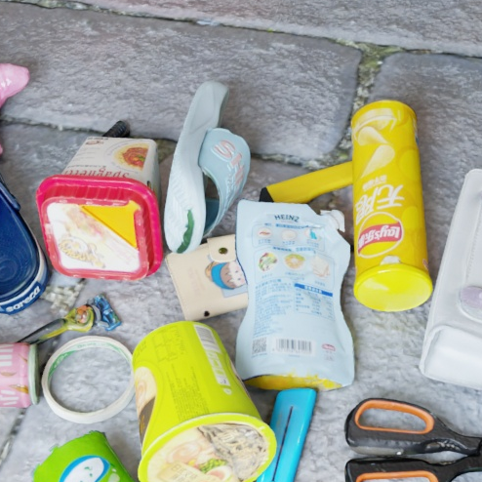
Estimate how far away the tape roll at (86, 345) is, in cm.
81.1
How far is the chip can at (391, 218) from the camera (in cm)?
87.6
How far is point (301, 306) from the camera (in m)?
0.809
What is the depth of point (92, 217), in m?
0.827
